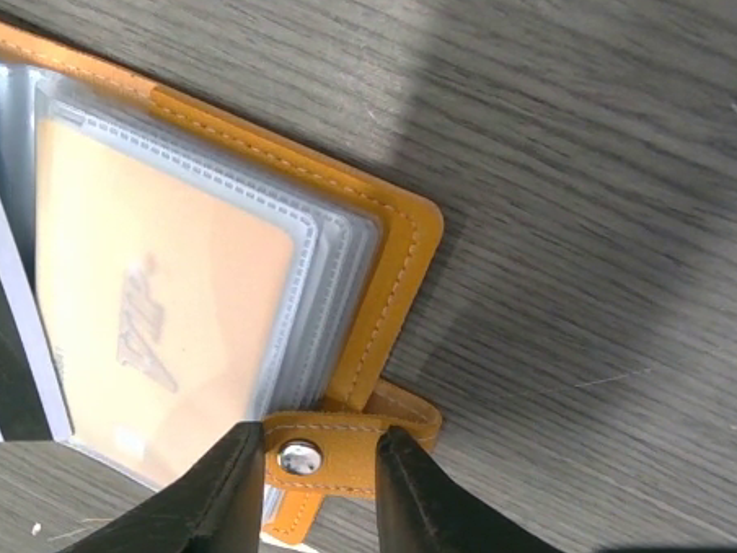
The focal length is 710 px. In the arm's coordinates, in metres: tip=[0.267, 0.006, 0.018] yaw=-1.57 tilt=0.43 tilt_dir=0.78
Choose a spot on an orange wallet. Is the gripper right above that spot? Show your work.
Orange wallet: at (369, 405)
Where the gripper would land: (314, 438)
Error right in the picture: about 0.010 m
Error up in the picture: about 0.007 m
Picture right, in the arm's axes = (cos(yaw), sin(yaw)) = (cos(-1.57), sin(-1.57)) = (0.001, -1.000)
Picture up, in the arm's axes = (-sin(yaw), cos(yaw)) = (1.000, 0.001)
Move = error right * picture right + error up * picture up = 0.010 * (0.001, -1.000) + 0.007 * (1.000, 0.001) = (0.007, -0.010) m
Target = tip + move = (0.267, 0.006) + (0.007, -0.010) = (0.274, -0.004) m
Length of the move = sqrt(0.007^2 + (-0.010)^2) = 0.012 m
Lined up (within 0.02 m)? 0.012 < 0.02, so yes
